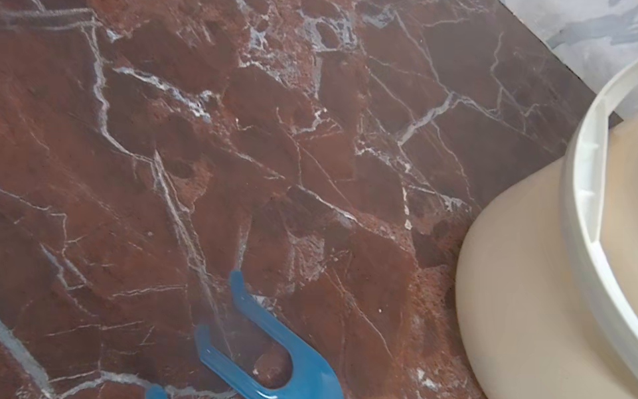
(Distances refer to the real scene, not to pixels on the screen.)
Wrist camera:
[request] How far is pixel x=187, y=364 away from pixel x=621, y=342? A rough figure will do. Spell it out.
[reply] one hundred seventy-seven millimetres
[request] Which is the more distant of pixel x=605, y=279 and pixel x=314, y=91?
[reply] pixel x=314, y=91
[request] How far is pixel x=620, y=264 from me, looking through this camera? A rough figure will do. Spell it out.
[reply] two hundred three millimetres
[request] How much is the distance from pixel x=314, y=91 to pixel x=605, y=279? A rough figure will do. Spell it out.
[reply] one hundred eighty-seven millimetres
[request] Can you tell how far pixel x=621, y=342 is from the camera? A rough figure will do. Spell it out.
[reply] one hundred seventy-nine millimetres
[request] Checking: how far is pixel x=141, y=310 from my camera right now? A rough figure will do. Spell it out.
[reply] one hundred ninety-five millimetres
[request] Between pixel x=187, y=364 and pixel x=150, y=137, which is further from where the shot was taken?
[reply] pixel x=150, y=137
